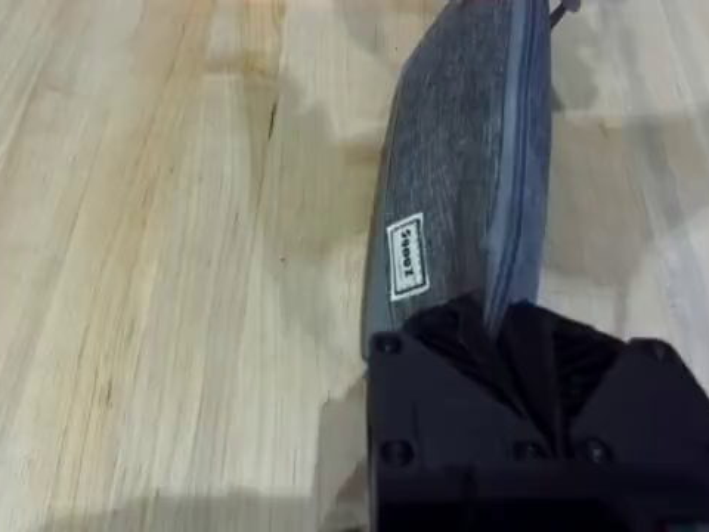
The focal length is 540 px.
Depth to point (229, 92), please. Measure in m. Looks like 0.325 meters.
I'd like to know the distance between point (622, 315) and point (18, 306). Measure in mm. Best guess: 303 millimeters.
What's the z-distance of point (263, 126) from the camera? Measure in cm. It's about 31.7 centimeters away.
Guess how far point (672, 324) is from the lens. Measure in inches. Around 11.3 inches.
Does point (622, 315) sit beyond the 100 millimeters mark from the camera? yep
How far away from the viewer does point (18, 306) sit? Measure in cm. It's 25.3 centimeters away.
